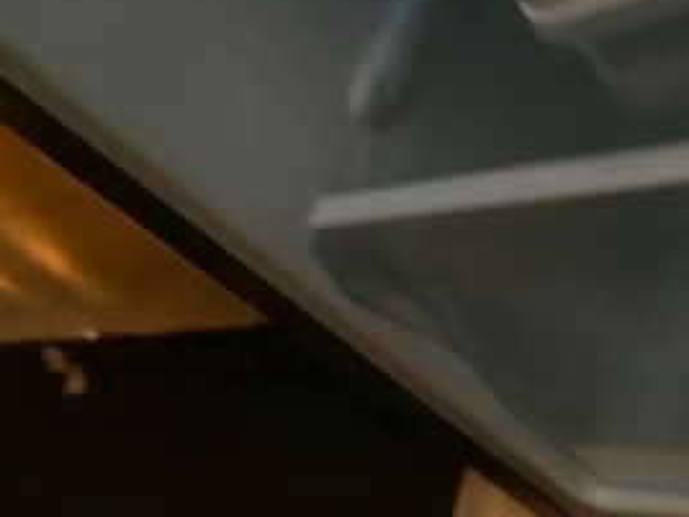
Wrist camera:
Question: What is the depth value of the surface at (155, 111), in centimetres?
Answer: 33.6 cm

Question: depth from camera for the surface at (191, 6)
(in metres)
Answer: 0.345 m

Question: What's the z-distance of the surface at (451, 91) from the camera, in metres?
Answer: 0.398 m

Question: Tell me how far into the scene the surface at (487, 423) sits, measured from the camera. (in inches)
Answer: 17.5 in

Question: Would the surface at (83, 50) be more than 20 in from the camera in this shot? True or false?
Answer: false

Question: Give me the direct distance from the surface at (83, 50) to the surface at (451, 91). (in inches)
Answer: 5.4 in

